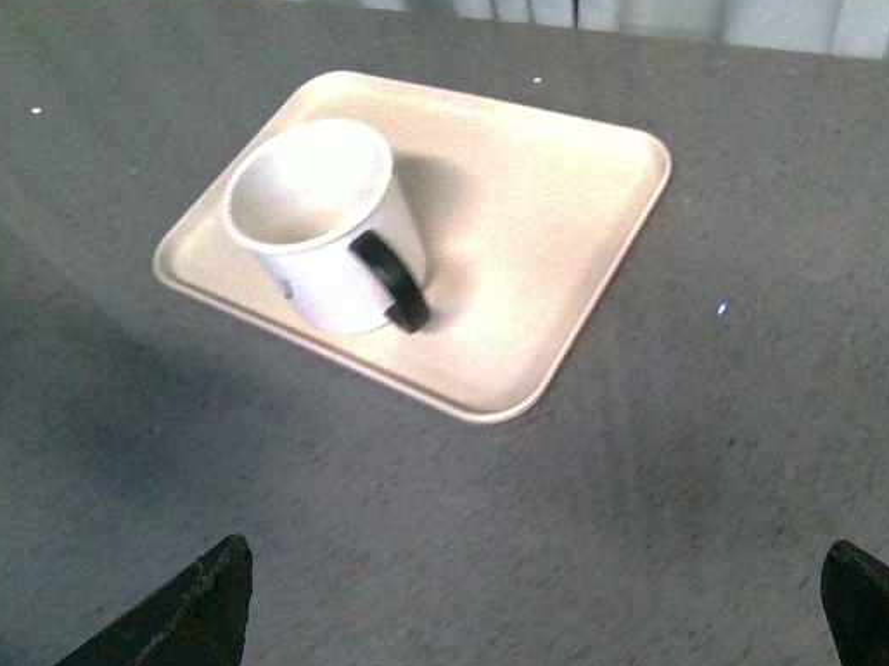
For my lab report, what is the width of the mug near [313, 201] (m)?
That'd be about 0.084 metres.
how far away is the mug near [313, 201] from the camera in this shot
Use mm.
It's 400 millimetres away.
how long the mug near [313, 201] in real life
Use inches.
Somewhere around 4.7 inches.
